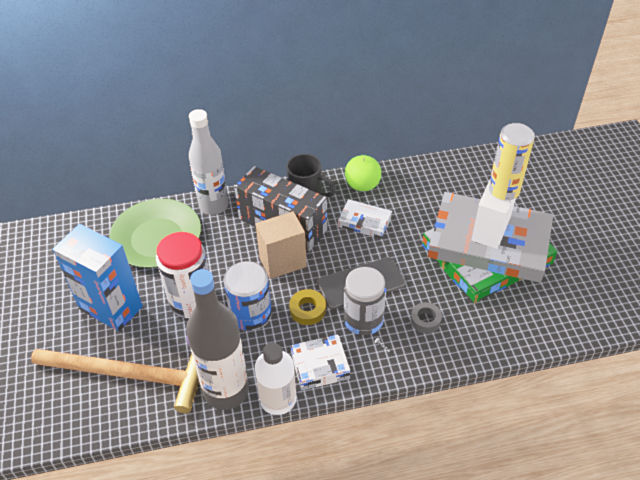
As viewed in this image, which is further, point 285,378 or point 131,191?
point 131,191

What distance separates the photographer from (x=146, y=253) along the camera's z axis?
4.704 feet

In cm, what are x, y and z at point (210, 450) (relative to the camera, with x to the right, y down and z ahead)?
(-30.3, 58.2, 207.9)

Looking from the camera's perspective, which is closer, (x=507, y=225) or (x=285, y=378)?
(x=285, y=378)

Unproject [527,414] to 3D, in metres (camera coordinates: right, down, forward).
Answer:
(0.589, 0.496, 2.135)

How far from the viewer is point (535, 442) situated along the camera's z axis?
2.080 metres

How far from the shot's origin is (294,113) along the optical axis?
5.717 ft

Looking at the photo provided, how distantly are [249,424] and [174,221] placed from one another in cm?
46.6

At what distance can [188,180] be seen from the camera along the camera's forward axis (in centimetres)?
182.8

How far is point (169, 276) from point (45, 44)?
579mm

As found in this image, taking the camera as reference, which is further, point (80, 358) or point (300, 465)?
point (300, 465)

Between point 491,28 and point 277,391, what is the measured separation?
988 mm

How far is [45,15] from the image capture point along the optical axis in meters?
1.432

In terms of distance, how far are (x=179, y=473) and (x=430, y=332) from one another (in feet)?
3.411

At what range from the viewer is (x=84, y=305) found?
1.324 metres

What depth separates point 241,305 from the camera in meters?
1.258

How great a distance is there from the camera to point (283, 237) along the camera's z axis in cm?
132.8
